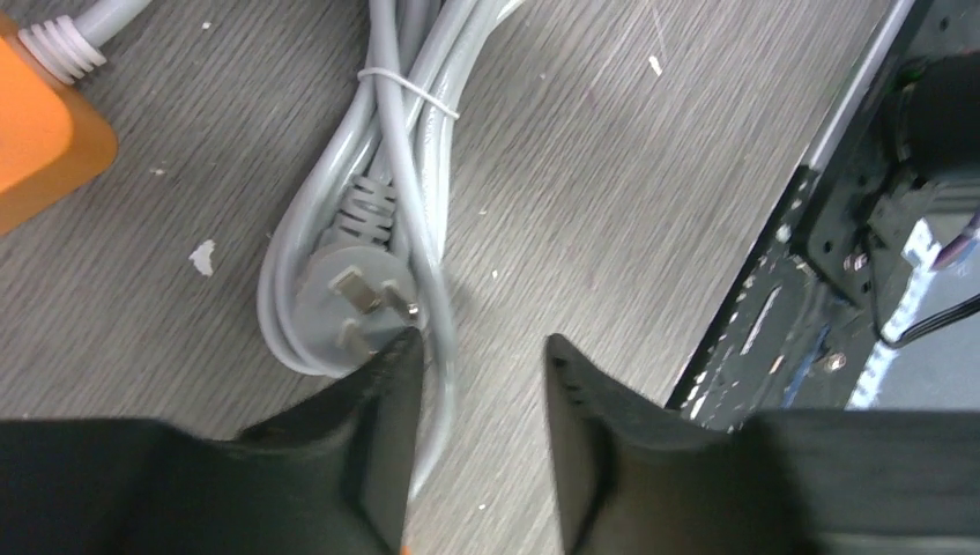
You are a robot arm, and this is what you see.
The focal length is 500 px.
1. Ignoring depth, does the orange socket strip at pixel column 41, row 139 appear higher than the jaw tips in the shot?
yes
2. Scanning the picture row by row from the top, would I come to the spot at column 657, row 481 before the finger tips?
no
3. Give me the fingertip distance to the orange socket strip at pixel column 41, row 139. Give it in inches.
around 4.5 in
